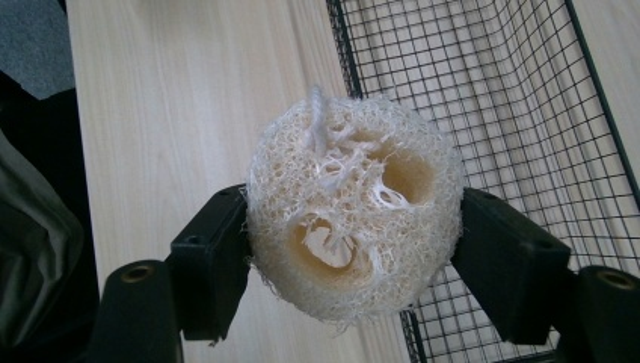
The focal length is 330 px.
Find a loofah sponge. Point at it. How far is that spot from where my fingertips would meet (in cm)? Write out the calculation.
Where the fingertips would meet: pixel (345, 200), depth ≈ 11.2 cm
Loofah sponge: pixel (353, 183), depth ≈ 7.0 cm
Ahead = object depth - fingertip depth = 7.0 - 11.2 = -4.2 cm
Right of the fingertips ≈ -0.1 cm
Down from the fingertips ≈ -0.6 cm
Total distance = sqrt(ahead^2 + right^2 + down^2) = sqrt((-4.2)^2 + (-0.1)^2 + (-0.6)^2) = 4.2 cm
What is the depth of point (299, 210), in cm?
7.0
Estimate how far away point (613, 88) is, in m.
0.28
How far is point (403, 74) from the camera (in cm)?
28.9
